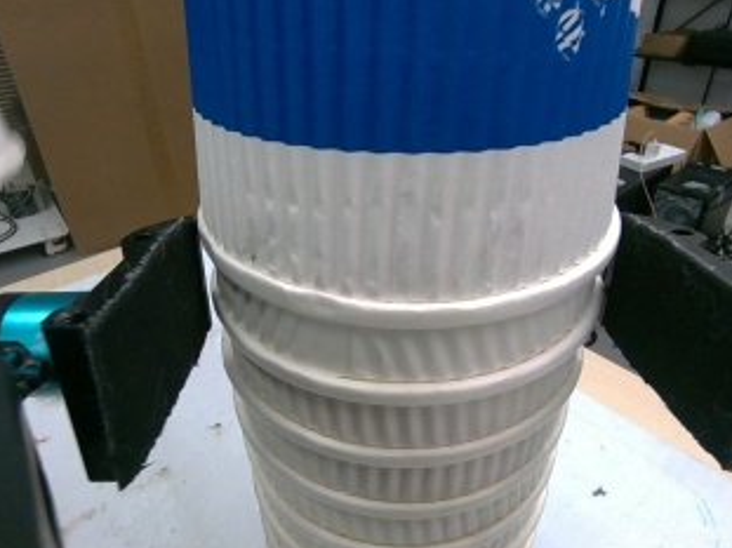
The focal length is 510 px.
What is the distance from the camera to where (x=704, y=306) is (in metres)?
0.08

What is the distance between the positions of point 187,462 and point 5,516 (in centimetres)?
36.5

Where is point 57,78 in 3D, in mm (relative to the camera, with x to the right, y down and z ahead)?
(-986, -625, 1614)

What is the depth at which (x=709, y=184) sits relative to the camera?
1.55 meters

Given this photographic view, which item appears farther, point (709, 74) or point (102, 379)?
point (709, 74)

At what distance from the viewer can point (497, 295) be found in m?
0.06

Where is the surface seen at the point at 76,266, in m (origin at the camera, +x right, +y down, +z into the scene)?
(-0.363, -0.009, 0.635)

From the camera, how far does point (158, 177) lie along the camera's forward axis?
1907mm

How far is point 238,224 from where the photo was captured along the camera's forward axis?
0.223 ft

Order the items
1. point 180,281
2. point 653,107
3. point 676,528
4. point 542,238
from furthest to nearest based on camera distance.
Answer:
point 653,107
point 676,528
point 180,281
point 542,238

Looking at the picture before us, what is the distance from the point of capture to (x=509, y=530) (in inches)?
3.70

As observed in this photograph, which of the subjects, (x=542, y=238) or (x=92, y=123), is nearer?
(x=542, y=238)

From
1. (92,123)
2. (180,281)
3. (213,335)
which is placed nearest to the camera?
(180,281)

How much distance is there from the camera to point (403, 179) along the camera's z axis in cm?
5.7

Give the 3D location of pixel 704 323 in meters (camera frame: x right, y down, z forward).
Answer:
(0.053, 0.008, 0.079)

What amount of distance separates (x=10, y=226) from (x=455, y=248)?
231.9 cm

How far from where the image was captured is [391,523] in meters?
0.08

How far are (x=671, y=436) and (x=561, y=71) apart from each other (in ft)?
1.38

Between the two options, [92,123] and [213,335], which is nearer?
[213,335]

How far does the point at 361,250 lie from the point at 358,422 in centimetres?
2.7

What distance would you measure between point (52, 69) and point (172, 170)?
49.0cm

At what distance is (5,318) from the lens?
3.22 inches

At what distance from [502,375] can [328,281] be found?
2.8 centimetres
